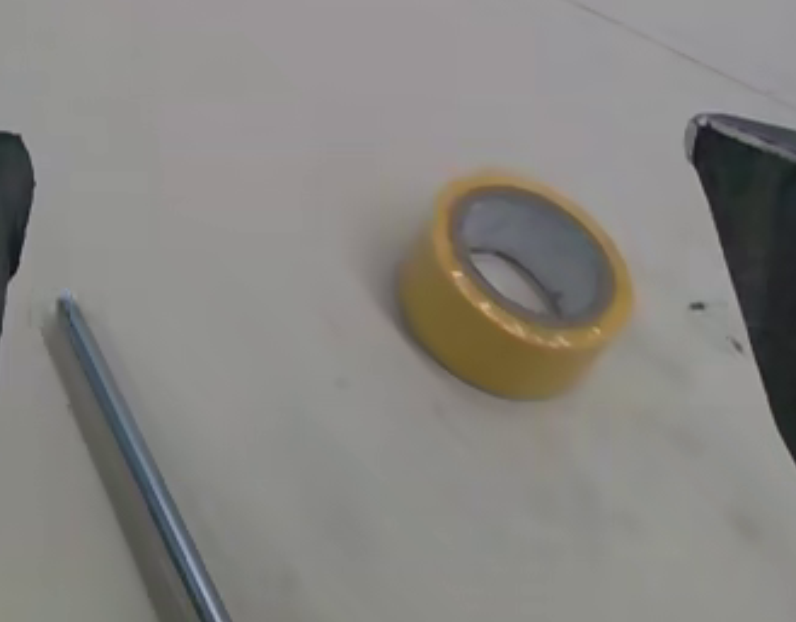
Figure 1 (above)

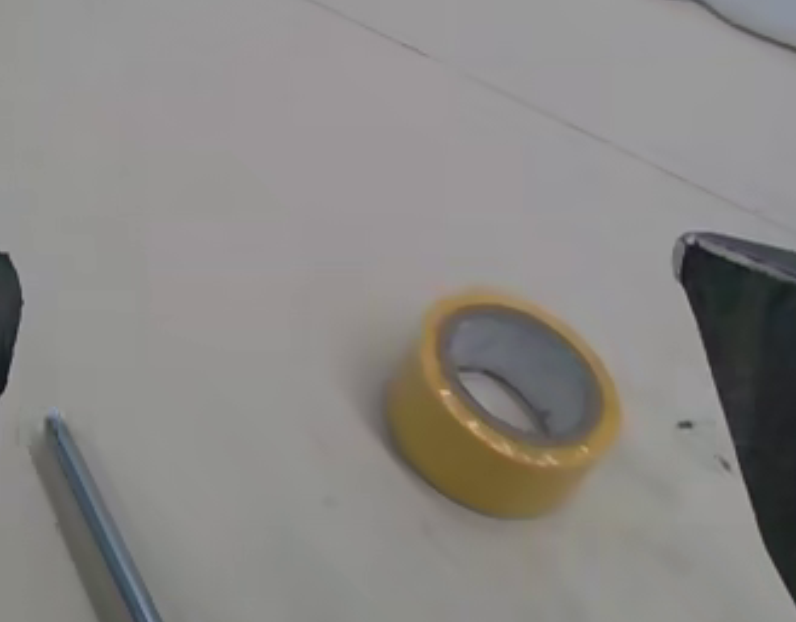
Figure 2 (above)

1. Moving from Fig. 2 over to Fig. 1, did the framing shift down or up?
Down.
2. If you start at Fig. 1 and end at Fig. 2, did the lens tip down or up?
Up.
